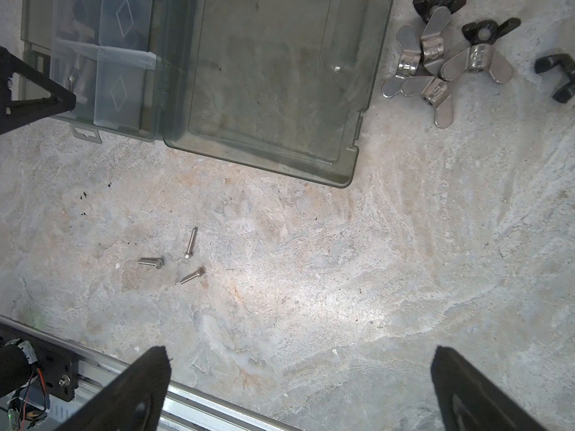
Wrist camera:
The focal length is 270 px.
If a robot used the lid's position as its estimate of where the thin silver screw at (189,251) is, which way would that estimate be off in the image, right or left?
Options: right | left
right
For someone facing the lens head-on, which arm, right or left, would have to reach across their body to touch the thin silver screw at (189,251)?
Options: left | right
left
